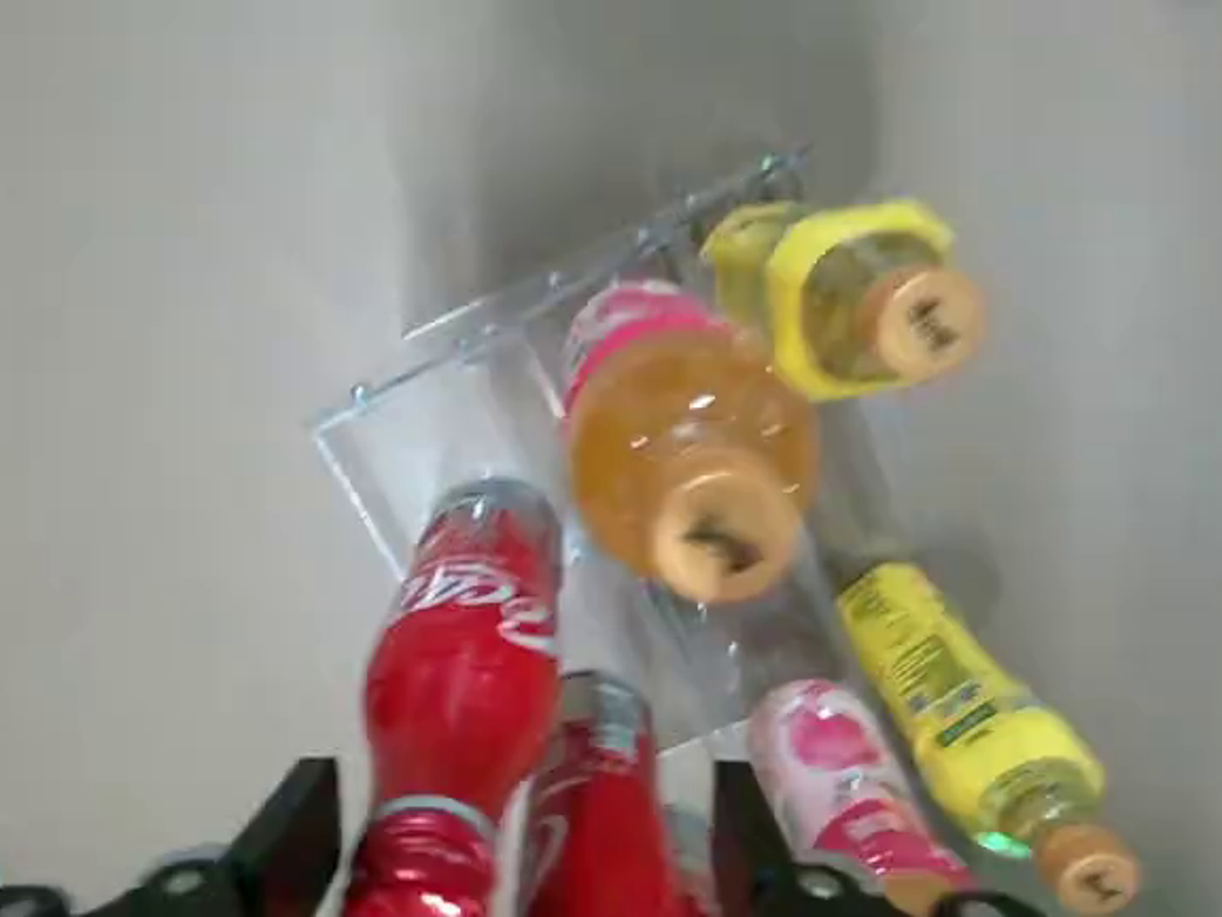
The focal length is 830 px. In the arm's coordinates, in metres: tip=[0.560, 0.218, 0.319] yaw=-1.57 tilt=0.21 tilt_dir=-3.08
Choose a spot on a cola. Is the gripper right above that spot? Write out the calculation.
Cola: pixel (461, 722)
Spot straight below the gripper: (543, 637)
Gap right in the picture ≈ -0.017 m
Gap up in the picture ≈ -0.004 m
Picture right, in the arm's axes = (cos(yaw), sin(yaw)) = (cos(-1.57), sin(-1.57)) = (0.001, -1.000)
Picture up, in the arm's axes = (-sin(yaw), cos(yaw)) = (1.000, 0.001)
Move = gap right · picture right + gap up · picture up = -0.017 · (0.001, -1.000) + (-0.004) · (1.000, 0.001) = (-0.004, 0.017) m
New position = tip + move = (0.560, 0.218) + (-0.004, 0.017) = (0.556, 0.235) m
Distance to move = √((-0.004)² + 0.017²) = 0.017 m
Lined up (within 0.02 m)? 0.017 < 0.02, so yes
